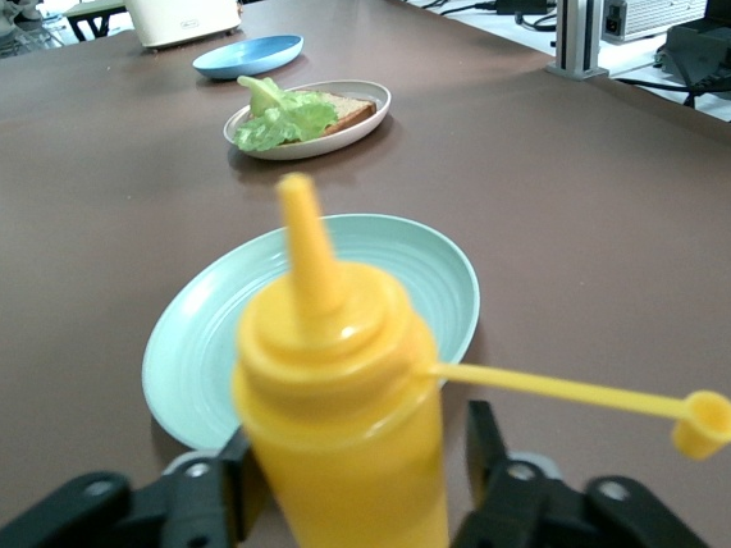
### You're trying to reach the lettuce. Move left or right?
It's left for the lettuce.

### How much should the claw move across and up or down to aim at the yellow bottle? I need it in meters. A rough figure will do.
Needs 0.00 m to the left and 0.04 m up to point at the yellow bottle.

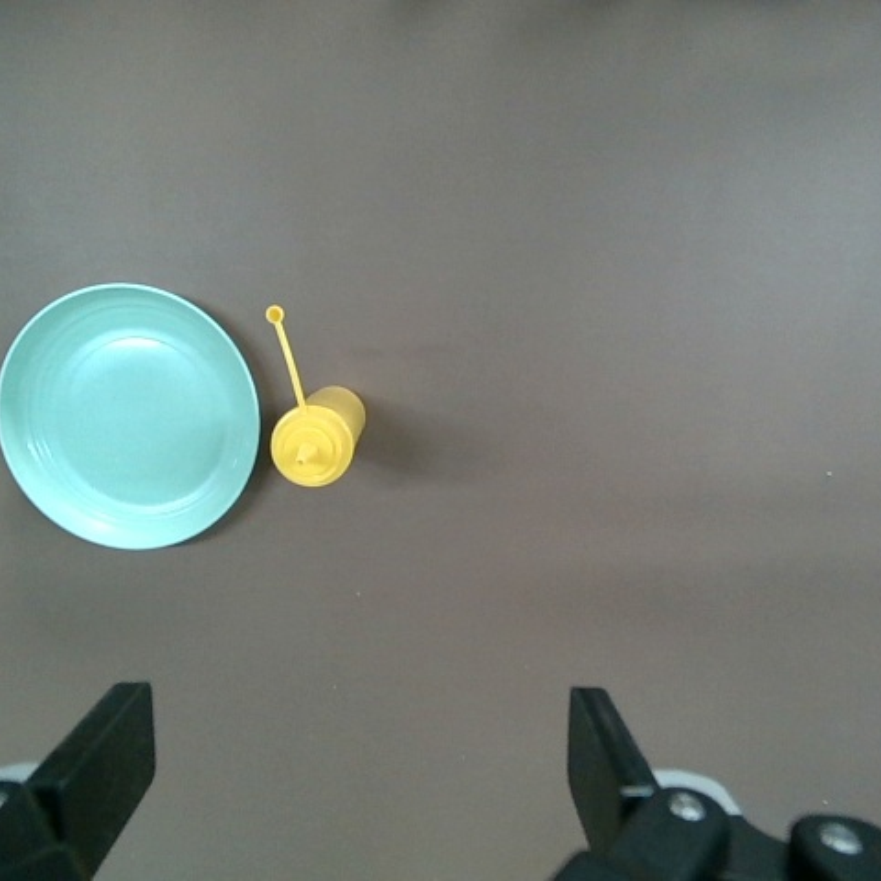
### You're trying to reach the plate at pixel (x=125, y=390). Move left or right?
It's left for the plate.

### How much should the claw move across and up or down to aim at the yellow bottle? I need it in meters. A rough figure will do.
Needs 0.04 m to the left and 0.03 m up to point at the yellow bottle.

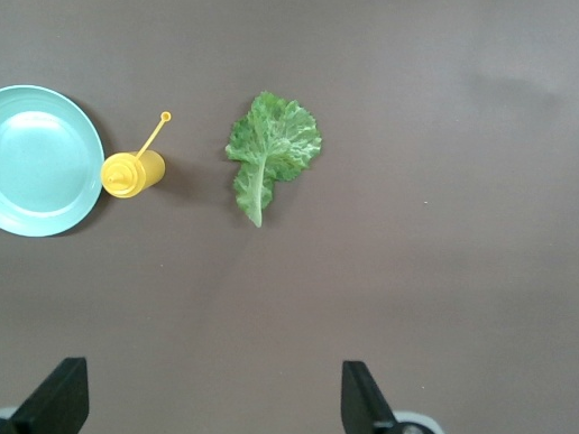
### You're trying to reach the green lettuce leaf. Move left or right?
It's right for the green lettuce leaf.

